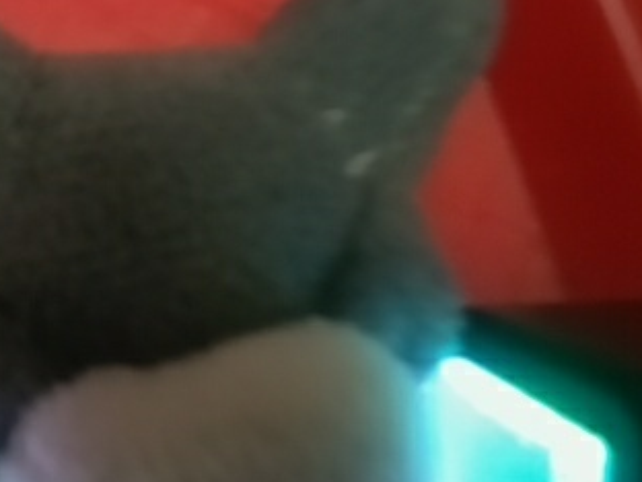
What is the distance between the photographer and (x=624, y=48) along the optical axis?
76 mm

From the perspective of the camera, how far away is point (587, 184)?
8.4 centimetres

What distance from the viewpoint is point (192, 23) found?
0.077 metres

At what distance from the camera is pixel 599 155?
0.082m

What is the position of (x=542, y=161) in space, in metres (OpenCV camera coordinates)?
(0.026, -0.009, 0.086)

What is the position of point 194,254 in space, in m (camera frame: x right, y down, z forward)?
(-0.011, 0.001, 0.061)

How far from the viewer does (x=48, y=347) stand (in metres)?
0.059

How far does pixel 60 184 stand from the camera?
0.058m

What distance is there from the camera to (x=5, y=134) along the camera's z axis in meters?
0.057

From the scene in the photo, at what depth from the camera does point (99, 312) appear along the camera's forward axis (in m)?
0.059

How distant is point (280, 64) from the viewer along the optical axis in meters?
0.066

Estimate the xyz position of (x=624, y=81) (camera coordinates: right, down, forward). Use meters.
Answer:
(0.032, -0.017, 0.078)

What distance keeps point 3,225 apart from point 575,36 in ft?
0.209
